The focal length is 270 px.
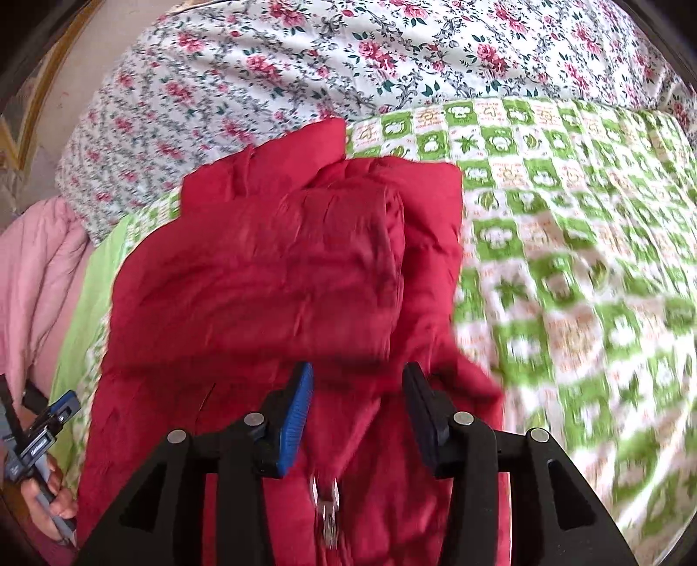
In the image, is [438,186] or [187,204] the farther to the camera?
[187,204]

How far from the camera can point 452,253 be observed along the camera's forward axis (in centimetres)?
17.1

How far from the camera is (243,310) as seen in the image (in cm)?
16.3

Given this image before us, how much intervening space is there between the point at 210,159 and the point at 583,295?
522 mm

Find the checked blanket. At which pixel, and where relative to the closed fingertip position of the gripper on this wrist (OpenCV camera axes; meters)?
(566, 261), offset (0.159, -0.064, 0.023)

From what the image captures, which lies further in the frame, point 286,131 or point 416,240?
point 286,131

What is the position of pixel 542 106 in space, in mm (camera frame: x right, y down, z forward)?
(244, -247, 212)

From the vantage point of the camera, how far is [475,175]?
0.238 m

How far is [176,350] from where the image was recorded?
17.4 cm

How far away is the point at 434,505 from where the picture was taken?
0.301ft

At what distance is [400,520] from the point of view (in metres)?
0.092

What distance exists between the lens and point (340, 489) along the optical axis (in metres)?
0.117

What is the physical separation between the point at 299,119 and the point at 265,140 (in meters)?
0.066

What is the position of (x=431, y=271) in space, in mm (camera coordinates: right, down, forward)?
(49, -17, 163)

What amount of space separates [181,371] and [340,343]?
0.145 m

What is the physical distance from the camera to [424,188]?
0.183m

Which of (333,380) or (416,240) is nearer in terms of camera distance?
(333,380)

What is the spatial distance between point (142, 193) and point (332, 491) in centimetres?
62.8

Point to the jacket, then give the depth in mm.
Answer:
(270,270), 168 mm
